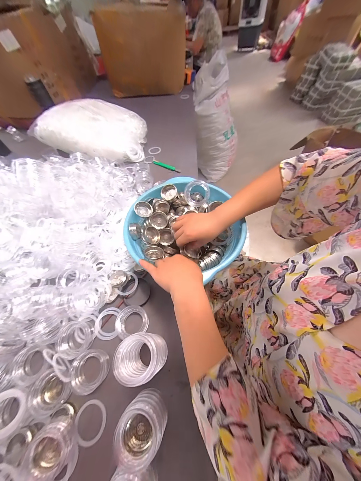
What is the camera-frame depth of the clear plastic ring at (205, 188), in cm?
44.1
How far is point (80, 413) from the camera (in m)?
0.297
